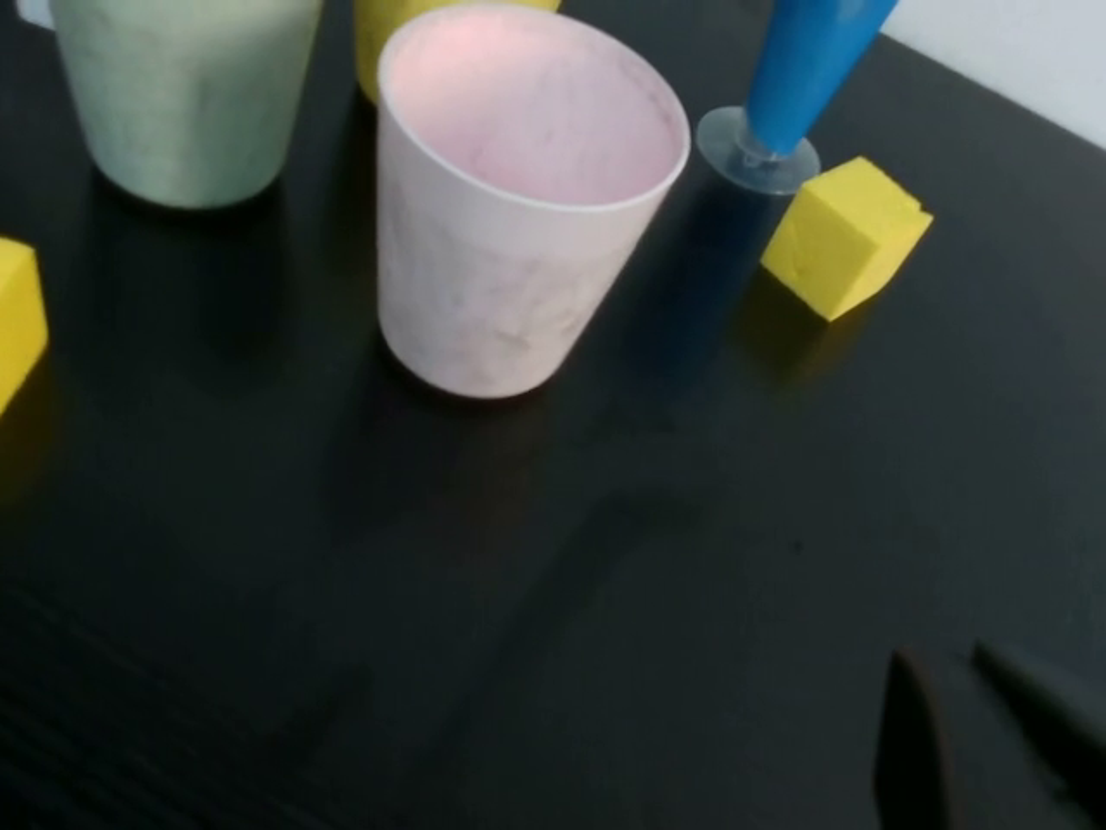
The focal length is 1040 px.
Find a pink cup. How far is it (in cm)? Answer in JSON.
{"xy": [536, 142], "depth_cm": 30.7}
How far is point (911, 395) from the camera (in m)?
0.356
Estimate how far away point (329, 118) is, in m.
0.368
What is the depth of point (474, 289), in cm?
26.3
